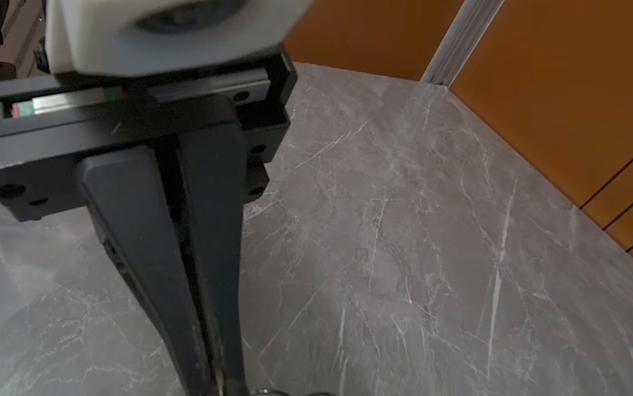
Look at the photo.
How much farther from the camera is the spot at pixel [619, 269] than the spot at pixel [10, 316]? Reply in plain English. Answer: Just about 0.331 meters.
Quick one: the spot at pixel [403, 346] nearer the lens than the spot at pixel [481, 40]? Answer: yes
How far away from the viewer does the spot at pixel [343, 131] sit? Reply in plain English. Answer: Around 0.541 meters.
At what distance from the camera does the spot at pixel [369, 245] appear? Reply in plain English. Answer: About 0.394 meters.
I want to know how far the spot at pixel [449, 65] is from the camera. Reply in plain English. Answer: Looks like 0.843 meters.
